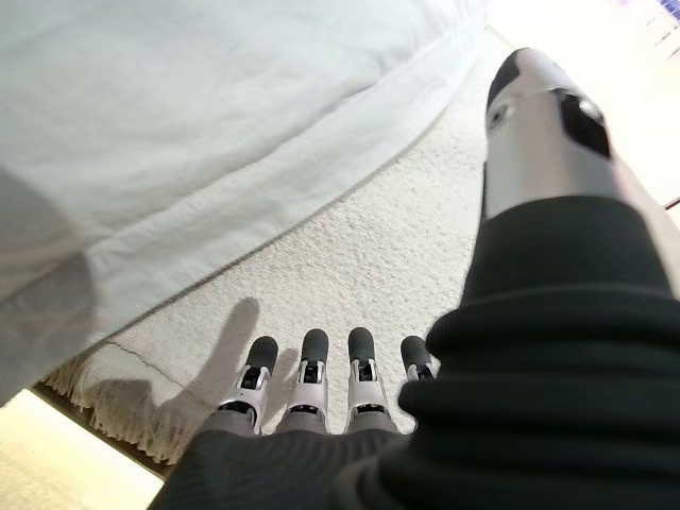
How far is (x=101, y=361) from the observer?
0.197 metres

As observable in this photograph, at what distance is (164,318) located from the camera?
0.206m

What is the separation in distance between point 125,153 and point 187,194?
0.036 m

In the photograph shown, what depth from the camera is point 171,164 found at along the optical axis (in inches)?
7.11

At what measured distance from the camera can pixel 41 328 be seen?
0.552 feet

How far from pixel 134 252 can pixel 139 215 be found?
0.020 m

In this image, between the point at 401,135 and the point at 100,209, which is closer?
the point at 100,209

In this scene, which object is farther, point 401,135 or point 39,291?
point 401,135

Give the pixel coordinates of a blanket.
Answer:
(352, 276)

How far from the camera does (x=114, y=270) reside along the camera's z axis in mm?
169

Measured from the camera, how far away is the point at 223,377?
0.210 meters

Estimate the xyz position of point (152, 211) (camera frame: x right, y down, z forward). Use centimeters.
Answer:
(-10.2, -2.6, 17.8)

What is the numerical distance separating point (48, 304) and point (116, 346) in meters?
0.050

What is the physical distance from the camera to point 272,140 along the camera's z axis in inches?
7.95

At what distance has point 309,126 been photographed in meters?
0.213

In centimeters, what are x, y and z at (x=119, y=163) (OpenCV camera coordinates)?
(-11.5, -5.0, 17.1)

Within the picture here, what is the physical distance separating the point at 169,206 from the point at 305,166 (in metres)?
0.083

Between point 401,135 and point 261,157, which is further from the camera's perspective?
point 401,135
